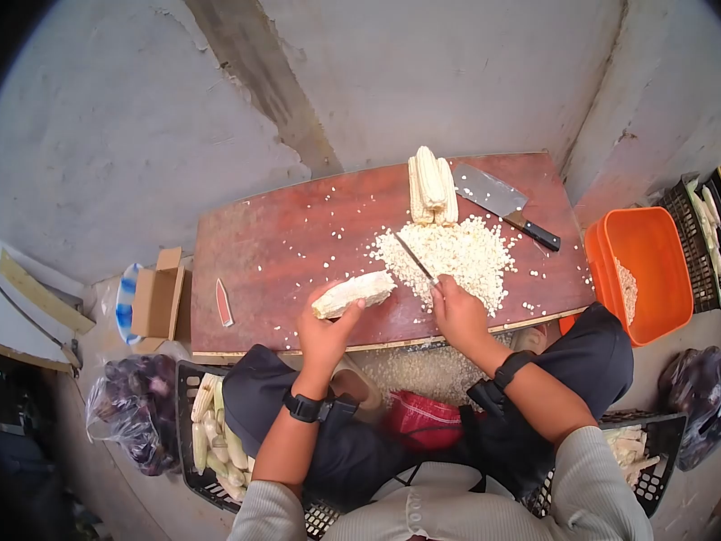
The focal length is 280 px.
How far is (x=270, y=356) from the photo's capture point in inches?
19.69

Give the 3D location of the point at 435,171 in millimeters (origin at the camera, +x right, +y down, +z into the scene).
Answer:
(143, -193, 496)

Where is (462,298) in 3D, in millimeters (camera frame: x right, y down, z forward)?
(152, 43, 392)

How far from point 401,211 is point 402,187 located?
0.199ft

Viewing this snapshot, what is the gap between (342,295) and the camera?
0.355 m

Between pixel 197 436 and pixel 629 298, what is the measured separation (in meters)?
1.382

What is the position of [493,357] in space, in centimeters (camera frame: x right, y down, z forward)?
(19.2, 12.7, 35.5)

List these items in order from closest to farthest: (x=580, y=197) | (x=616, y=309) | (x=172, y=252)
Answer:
(x=616, y=309) < (x=580, y=197) < (x=172, y=252)

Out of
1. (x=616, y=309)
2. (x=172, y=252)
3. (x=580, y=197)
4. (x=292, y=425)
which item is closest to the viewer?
(x=292, y=425)

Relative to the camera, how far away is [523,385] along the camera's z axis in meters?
0.300

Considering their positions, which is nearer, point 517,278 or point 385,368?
point 517,278

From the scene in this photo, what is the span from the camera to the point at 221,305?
1.968 ft

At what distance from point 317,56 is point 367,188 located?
0.318m

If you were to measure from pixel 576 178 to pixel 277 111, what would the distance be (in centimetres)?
75.6

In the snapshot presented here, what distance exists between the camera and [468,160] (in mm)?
582

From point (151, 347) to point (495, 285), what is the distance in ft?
3.586

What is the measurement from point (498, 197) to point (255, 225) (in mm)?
575

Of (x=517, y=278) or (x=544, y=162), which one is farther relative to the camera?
(x=544, y=162)

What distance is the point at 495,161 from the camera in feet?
1.882

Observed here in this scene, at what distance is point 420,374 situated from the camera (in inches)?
28.70

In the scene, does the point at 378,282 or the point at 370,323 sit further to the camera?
the point at 370,323

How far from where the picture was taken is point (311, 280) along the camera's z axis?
573 mm

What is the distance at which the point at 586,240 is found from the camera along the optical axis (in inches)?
18.26
